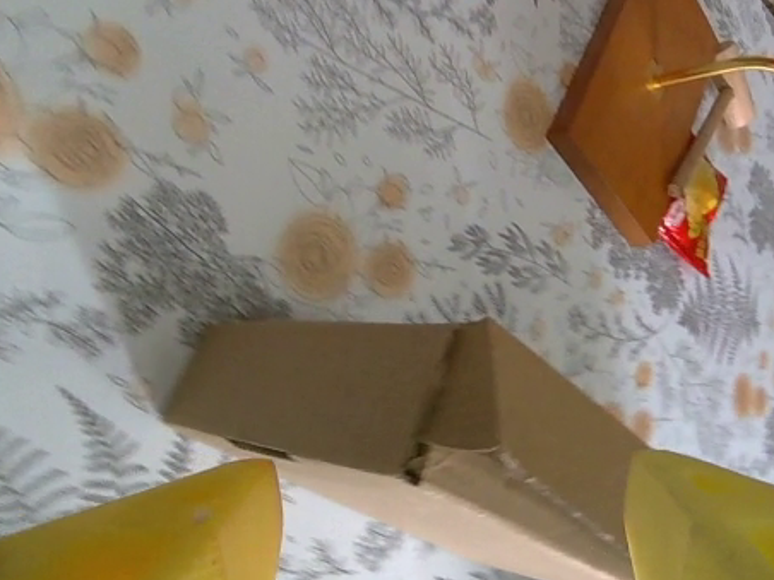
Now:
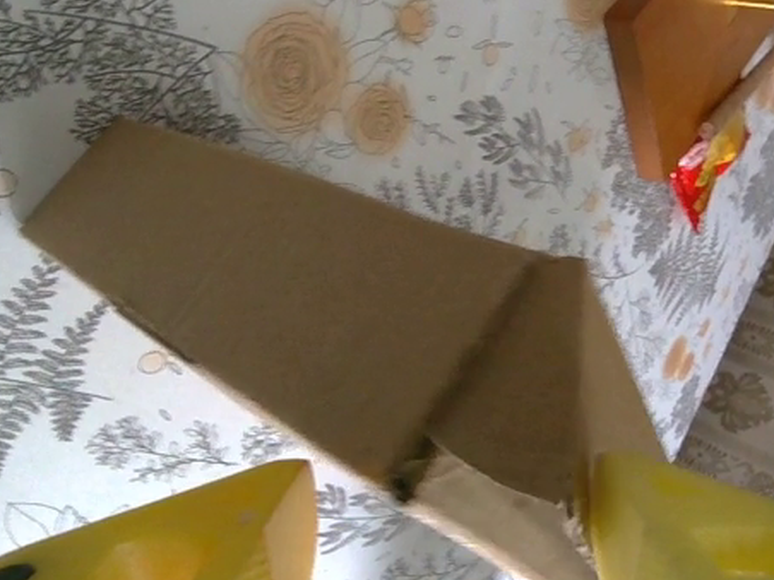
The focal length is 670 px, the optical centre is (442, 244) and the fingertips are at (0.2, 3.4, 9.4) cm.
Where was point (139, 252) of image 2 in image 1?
[242, 401]
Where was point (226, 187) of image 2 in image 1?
[285, 342]
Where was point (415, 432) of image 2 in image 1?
[412, 442]
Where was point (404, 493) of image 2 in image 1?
[413, 477]
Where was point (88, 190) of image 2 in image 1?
[200, 377]
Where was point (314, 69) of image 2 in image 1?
[330, 249]
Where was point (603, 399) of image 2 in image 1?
[521, 391]
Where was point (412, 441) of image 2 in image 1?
[412, 447]
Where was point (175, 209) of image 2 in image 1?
[257, 367]
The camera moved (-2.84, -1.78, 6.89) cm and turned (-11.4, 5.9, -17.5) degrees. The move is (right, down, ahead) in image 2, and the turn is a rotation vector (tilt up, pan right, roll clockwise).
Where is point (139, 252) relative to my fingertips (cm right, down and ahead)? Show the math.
Match in image 1: (242, 401)
Lens distortion: small
With the camera's turn undone = (242, 401) rotated by (11.4, -5.9, 17.5) degrees = (150, 191)
Disparity in y = 191 - 252 = -61 px
Pixels from centre = 191 - 244 = -53 px
Depth = (focal length × move down - pixels from centre × move ahead) / disparity = (670 × (-1.78) - (-53) × 6.89) / (-61) = (-1192.6 - (-365.17)) / (-61) = -827.43 / (-61) = 13.6 cm
Right of the camera = (x - centre x) × depth / focal length = (139 - 442) × 13.6 / 670 = -6.2 cm
Down from the camera = (y - centre y) × depth / focal length = (252 - 244) × 13.6 / 670 = 0.2 cm
Offset = (right, down, depth) - fingertips = (-6.2, 0.2, 13.6) - (0.2, 3.4, 9.4) = (-6.4, -3.2, 4.2) cm
If I closed now, would that point be between the fingertips? no
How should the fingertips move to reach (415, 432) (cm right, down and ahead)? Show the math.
Match in image 1: (412, 442)
Lens distortion: small
With the camera's turn undone = (412, 442) rotated by (11.4, -5.9, 17.5) degrees = (308, 279)
Disparity in y = 279 - 432 = -153 px
Pixels from centre = 279 - 244 = 35 px
Depth = (focal length × move down - pixels from centre × move ahead) / disparity = (670 × (-1.78) - 35 × 6.89) / (-153) = (-1192.6 - 241.15) / (-153) = -1433.75 / (-153) = 9.4 cm
Right of the camera = (x - centre x) × depth / focal length = (415 - 442) × 9.4 / 670 = -0.4 cm
Down from the camera = (y - centre y) × depth / focal length = (432 - 244) × 9.4 / 670 = 2.6 cm
Offset = (right, down, depth) - fingertips = (-0.4, 2.6, 9.4) - (0.2, 3.4, 9.4) = (-0.6, -0.8, 0.0) cm
If I closed now, would that point be between the fingertips? yes
